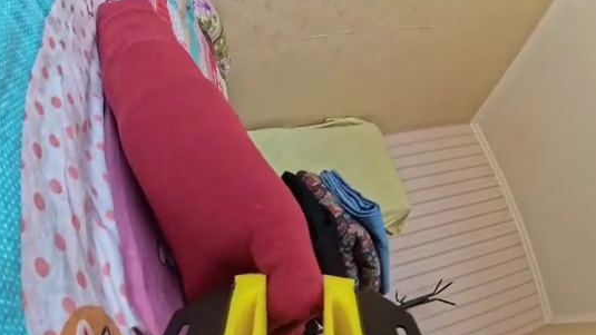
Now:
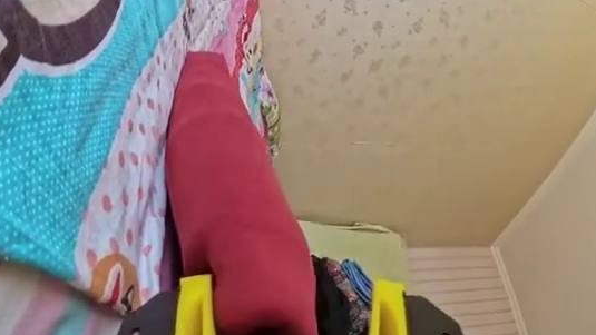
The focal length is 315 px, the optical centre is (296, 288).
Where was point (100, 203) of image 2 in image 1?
[35, 272]
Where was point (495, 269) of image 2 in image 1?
[477, 146]
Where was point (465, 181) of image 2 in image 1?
[435, 60]
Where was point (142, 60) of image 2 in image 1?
[28, 60]
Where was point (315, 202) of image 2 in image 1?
[281, 106]
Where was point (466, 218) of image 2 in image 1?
[441, 98]
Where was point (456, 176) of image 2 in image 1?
[425, 56]
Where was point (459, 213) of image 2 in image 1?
[433, 93]
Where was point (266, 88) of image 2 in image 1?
[202, 2]
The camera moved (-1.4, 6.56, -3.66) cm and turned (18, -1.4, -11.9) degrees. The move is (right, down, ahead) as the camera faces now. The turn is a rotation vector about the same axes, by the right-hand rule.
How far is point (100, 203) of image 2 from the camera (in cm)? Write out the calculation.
Same point in image 1: (35, 272)
Lens distortion: too large to triangulate
Depth by eye ≈ 19.0 cm
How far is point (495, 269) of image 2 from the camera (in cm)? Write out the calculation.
Same point in image 1: (477, 146)
Lens distortion: too large to triangulate
Depth by eye ≈ 322.2 cm
